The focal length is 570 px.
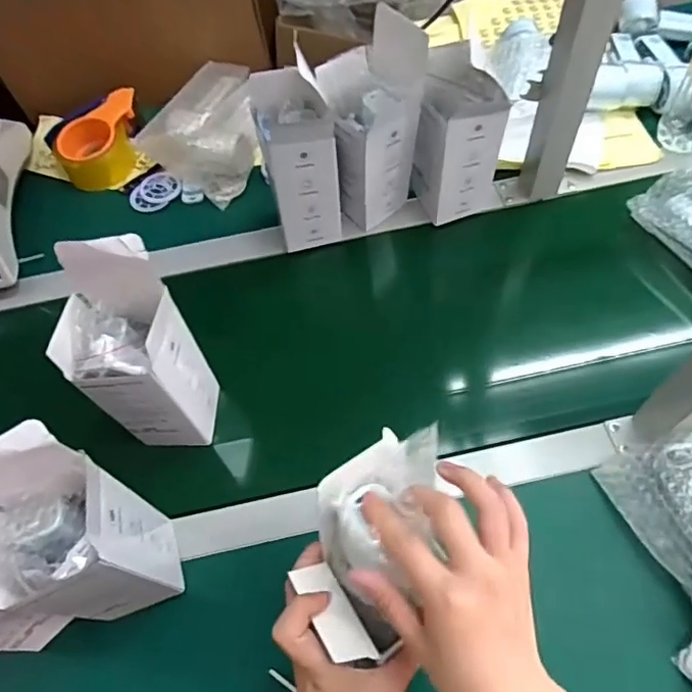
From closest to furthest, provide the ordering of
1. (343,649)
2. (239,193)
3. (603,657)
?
(343,649) → (603,657) → (239,193)

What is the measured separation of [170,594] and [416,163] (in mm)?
535

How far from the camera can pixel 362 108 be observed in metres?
0.615

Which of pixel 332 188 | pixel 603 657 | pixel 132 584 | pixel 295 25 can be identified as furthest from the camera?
pixel 295 25

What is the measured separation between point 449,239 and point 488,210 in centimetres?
6.0

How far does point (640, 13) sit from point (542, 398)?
0.630m

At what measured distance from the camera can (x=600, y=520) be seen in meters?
0.547

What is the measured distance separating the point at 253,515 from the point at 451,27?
74.2 centimetres

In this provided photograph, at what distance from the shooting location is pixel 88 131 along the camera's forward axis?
797 millimetres

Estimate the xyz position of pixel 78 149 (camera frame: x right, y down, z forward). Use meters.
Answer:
(-0.371, -0.272, 0.794)

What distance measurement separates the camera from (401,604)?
0.311 m

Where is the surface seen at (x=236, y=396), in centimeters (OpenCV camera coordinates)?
(-15.0, 6.9, 78.3)

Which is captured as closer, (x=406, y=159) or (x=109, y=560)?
(x=109, y=560)

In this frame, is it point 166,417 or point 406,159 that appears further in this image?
point 406,159

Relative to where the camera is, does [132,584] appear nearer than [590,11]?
Yes

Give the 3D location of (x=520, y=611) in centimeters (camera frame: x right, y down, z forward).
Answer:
(9.3, 14.2, 30.6)

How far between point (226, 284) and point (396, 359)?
0.264 m

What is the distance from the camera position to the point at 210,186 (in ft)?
2.548

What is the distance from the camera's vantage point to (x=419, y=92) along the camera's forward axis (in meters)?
0.583

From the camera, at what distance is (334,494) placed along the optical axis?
326mm

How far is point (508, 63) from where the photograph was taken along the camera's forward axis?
0.768 meters

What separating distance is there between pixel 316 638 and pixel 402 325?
0.516 meters

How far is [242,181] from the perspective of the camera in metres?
0.773
